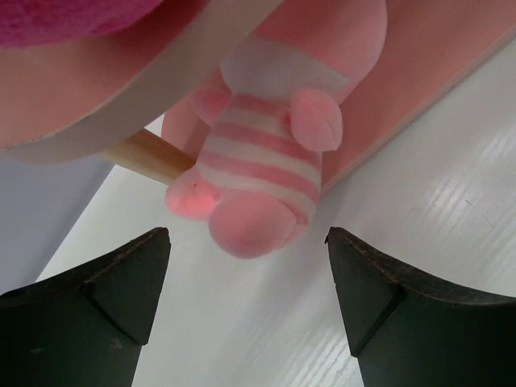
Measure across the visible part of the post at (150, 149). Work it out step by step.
Real span ≈ 2.8 cm
Opposite edges: (139, 172), (157, 136)
Span in the image = √((157 - 139)² + (172 - 136)²) = 40 px
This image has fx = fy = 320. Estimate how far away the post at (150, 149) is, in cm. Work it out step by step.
Distance = focal length · real span / span in the image = 320 · 2.8 / 40 = 22.4 cm
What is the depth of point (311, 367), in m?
0.222
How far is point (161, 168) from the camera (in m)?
0.225
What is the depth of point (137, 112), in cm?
8.7
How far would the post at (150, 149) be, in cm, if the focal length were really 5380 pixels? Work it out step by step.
Distance = focal length · real span / span in the image = 5380 · 2.8 / 40 = 376.6 cm
